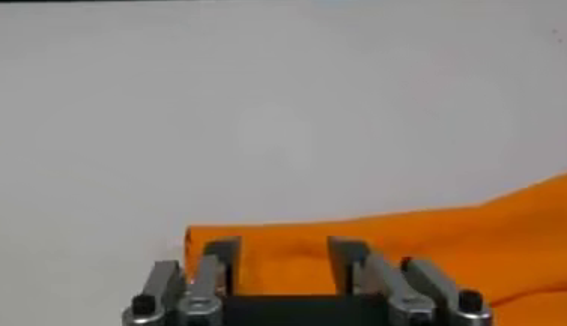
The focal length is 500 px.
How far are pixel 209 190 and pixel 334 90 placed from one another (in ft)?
0.595

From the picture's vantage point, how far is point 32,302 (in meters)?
0.267

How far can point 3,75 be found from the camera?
0.433 metres

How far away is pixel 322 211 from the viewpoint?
1.136ft

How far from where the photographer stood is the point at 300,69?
0.497 meters

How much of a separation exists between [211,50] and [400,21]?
259 millimetres

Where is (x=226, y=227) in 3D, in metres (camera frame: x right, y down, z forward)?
(-0.035, 0.039, 0.307)

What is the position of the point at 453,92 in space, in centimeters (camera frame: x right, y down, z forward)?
(16.9, -7.1, 49.3)

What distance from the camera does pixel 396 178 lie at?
38.1 cm

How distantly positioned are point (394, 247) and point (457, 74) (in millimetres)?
281

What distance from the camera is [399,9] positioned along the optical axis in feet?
2.147

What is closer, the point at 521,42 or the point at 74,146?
the point at 74,146

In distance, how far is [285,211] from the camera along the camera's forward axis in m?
0.342

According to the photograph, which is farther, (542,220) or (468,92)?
(468,92)

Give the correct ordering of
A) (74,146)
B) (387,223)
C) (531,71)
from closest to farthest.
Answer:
(387,223) < (74,146) < (531,71)

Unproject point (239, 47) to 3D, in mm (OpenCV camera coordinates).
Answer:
(-47, -124, 522)

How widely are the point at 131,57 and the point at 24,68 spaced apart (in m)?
0.098

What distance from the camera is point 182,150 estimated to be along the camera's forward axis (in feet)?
1.245

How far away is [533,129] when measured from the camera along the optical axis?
45.6 centimetres

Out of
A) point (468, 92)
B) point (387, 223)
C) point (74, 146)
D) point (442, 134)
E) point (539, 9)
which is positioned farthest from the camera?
point (539, 9)

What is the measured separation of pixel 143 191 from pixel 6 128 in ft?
0.437

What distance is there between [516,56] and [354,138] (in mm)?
287

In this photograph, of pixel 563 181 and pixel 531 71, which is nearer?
pixel 563 181
